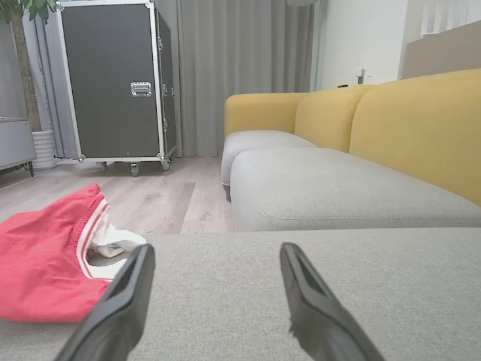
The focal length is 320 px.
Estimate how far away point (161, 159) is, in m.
2.728
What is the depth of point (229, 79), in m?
3.558
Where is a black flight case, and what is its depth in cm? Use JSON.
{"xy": [117, 83], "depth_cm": 250.6}
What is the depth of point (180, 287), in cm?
34.9
